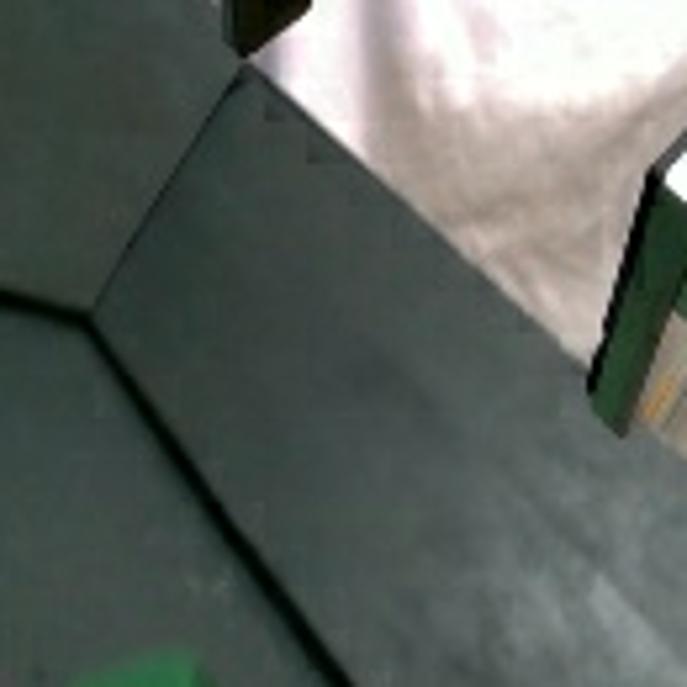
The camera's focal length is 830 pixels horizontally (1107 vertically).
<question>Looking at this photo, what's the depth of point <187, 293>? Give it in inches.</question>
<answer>19.9 in.</answer>
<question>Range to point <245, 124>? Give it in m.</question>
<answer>0.595 m.</answer>
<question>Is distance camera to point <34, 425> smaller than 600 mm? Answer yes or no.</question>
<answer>Yes.</answer>
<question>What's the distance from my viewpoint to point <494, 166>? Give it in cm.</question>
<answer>62.1 cm.</answer>
